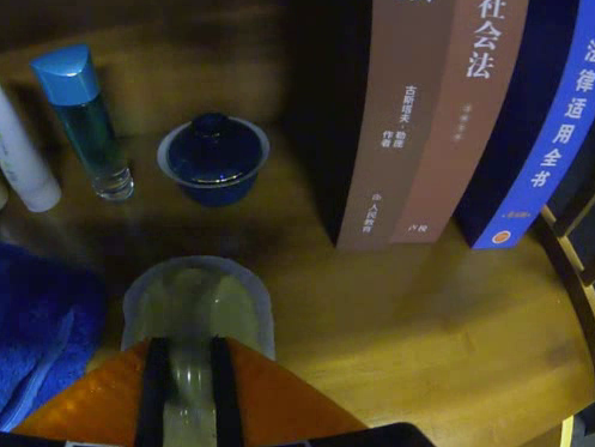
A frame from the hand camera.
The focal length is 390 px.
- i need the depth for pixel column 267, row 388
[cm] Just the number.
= 10.4
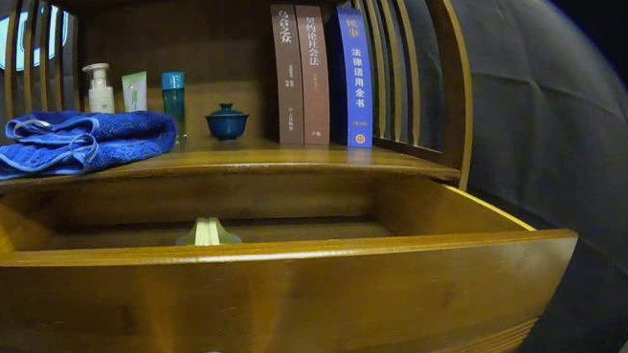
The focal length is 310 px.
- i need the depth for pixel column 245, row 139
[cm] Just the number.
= 51.3
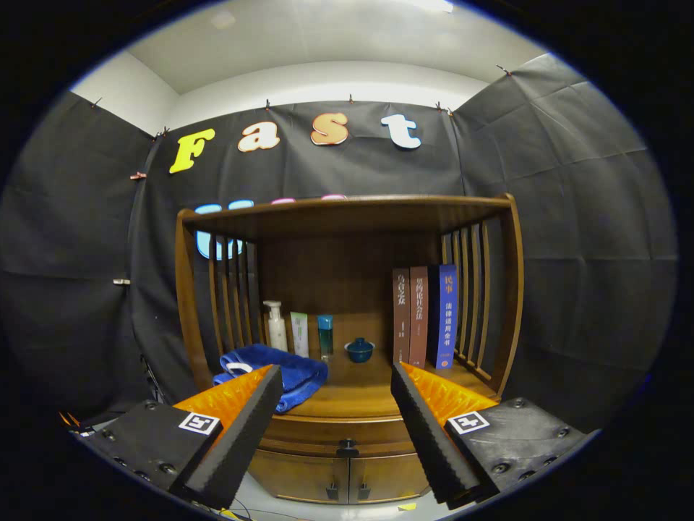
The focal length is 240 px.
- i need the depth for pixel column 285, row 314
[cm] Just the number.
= 65.5
